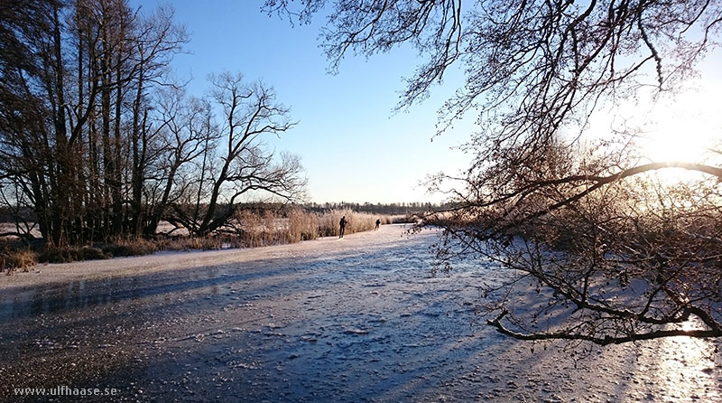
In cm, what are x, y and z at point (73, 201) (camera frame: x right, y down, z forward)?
(-804, 1, 1148)

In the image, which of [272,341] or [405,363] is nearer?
[405,363]

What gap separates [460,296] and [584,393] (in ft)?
9.93

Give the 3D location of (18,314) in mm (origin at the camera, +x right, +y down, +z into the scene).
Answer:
(-4346, 1437, 5207)

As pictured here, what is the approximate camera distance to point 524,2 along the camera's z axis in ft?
10.2

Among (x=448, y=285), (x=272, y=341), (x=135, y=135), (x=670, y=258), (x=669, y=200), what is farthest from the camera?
(x=135, y=135)

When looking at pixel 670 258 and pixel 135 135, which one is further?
pixel 135 135

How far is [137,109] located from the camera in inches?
660

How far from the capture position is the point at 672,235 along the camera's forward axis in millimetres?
2438

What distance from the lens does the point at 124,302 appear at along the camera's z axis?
592 centimetres

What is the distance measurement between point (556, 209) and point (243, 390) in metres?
2.63

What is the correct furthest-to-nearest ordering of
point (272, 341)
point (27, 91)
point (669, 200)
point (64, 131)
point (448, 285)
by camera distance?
point (64, 131) → point (27, 91) → point (448, 285) → point (272, 341) → point (669, 200)

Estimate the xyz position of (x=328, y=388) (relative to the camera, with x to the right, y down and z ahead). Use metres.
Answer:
(-0.24, 1.36, 2.98)

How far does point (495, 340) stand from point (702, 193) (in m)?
2.23

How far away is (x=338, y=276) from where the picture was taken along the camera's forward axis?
25.6ft

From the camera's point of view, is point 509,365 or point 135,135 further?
point 135,135

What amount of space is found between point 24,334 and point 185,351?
208 centimetres

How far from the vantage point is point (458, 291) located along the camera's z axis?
623cm

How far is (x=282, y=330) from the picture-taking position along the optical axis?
4.41 metres

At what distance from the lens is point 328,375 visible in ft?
10.5

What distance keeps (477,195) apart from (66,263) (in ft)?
36.0

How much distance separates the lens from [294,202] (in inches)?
781

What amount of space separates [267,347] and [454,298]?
2.89 meters
